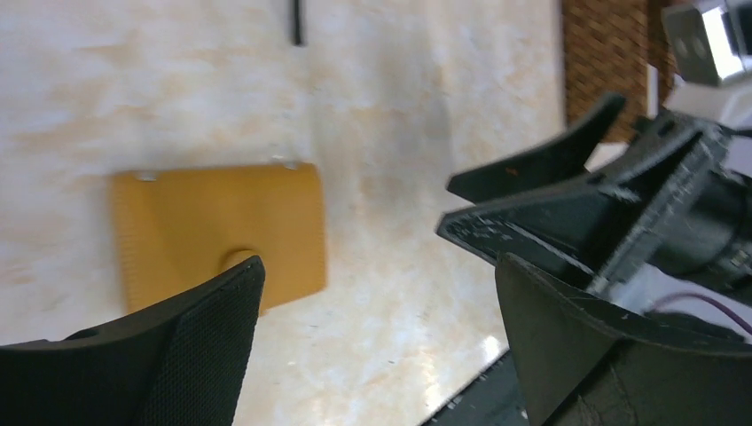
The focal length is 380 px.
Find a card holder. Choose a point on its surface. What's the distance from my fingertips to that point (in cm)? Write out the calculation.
Where the fingertips would meet: at (382, 263), depth ≈ 14.9 cm
Card holder: at (214, 226), depth ≈ 20.0 cm
Ahead = object depth - fingertip depth = 20.0 - 14.9 = 5.1 cm
Right of the fingertips ≈ -8.8 cm
Down from the fingertips ≈ -1.2 cm
Straight-line distance = √(ahead² + right² + down²) = √(5.1² + (-8.8)² + (-1.2)²) = 10.2 cm
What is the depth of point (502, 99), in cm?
36.2
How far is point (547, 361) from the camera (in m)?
0.103
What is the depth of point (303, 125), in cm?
23.5
